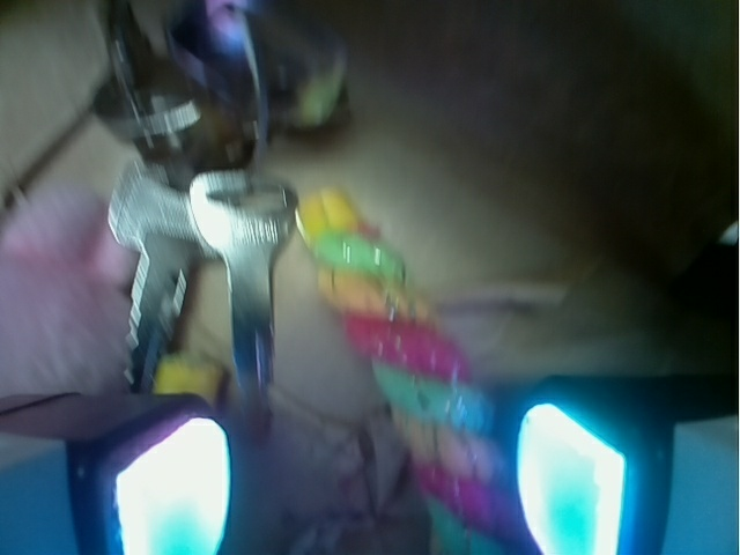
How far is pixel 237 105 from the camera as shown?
0.273ft

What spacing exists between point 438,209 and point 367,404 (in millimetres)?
45

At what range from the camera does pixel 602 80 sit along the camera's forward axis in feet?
0.262

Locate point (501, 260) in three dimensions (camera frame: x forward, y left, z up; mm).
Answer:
(82, -32, 5)

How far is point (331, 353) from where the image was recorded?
84 mm

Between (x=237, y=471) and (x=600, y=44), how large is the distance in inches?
4.95

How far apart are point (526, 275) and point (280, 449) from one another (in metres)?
0.066

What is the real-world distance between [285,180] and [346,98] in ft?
0.076

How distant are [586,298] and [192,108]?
0.096 meters

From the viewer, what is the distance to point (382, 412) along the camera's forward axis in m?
0.082

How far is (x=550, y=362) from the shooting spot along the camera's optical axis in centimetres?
7.9

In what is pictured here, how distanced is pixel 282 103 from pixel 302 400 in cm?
6.6

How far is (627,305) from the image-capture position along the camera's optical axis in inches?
3.15

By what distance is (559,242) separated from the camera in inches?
3.20

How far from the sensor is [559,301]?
8.1cm

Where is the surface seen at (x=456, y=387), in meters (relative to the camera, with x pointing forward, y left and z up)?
(0.070, -0.019, -0.019)

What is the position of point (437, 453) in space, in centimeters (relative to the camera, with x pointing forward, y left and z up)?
(7.0, -1.6, -3.2)

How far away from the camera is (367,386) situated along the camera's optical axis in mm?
83
